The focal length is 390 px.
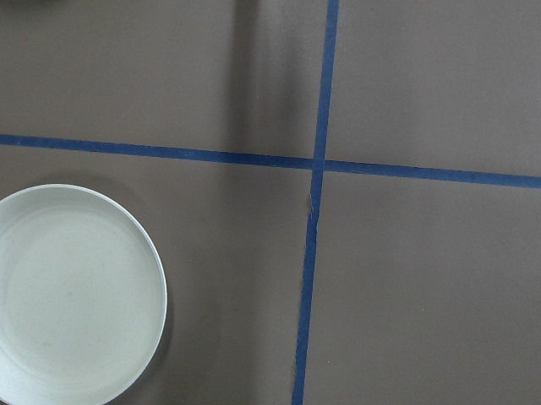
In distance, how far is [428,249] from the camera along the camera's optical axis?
0.351 metres

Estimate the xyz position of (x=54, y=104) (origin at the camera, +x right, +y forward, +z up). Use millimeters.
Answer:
(-210, 378, 94)

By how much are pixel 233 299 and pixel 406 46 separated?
0.926ft

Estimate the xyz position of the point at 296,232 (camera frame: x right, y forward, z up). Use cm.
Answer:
(2.3, 35.9, -2.9)

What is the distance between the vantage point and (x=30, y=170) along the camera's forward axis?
0.379 m

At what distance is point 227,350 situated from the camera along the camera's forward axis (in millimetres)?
359

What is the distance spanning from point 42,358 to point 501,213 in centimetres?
44.4

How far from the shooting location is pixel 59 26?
14.96 inches

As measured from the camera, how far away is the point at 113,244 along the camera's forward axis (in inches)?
14.44

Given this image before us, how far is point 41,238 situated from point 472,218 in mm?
399

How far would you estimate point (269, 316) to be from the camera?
1.173 ft

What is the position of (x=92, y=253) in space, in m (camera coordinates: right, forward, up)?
(-0.169, 0.369, -0.050)

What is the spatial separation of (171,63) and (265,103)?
0.098 metres

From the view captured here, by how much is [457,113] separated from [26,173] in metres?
0.411

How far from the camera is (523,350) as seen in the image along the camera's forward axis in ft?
1.127

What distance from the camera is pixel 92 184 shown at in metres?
0.376

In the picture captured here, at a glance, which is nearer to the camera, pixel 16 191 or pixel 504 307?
pixel 504 307

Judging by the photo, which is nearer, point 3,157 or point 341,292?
point 341,292

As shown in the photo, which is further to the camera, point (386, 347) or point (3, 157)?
point (3, 157)

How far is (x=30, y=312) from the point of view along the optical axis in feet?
1.216

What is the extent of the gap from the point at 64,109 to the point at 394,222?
1.083 ft
